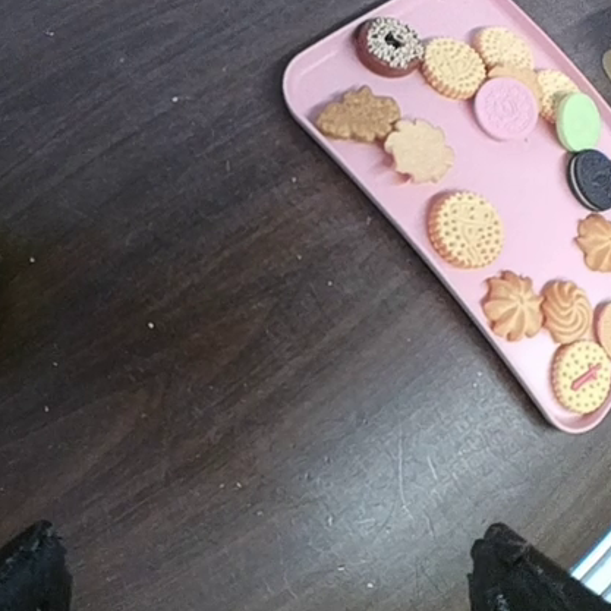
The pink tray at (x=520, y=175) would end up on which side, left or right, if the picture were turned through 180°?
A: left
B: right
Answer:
A
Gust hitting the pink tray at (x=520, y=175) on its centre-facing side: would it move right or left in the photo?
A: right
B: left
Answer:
A
